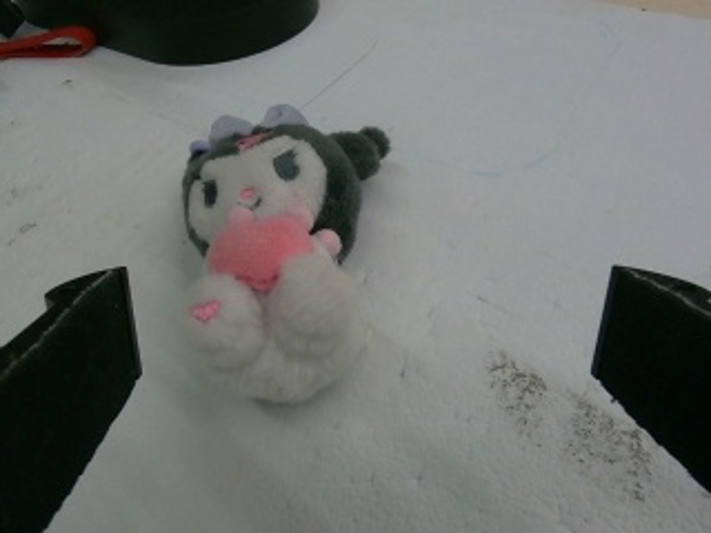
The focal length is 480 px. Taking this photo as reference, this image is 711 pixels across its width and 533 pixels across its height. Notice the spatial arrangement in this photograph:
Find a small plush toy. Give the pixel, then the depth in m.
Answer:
[274,254], 0.130 m

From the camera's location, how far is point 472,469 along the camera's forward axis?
0.473 ft

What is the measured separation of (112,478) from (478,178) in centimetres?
18.8

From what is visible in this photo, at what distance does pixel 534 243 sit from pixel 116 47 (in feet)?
1.028

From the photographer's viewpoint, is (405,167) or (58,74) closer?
(405,167)

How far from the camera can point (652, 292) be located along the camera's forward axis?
0.081 m

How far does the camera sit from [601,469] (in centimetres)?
14.4

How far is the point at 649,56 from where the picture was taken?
28.7 cm

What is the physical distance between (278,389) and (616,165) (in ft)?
0.608

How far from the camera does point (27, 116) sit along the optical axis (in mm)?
285

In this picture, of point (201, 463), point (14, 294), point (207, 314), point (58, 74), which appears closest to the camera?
point (207, 314)

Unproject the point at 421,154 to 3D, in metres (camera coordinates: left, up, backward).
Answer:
(-0.031, 0.055, -0.240)

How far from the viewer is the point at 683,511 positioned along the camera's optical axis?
5.38 inches

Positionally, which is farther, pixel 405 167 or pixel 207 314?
pixel 405 167

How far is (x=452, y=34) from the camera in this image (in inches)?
12.56

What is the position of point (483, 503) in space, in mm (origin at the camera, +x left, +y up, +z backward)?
(-35, -66, -138)

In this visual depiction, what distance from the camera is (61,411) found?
66mm

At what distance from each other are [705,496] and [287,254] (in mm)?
131
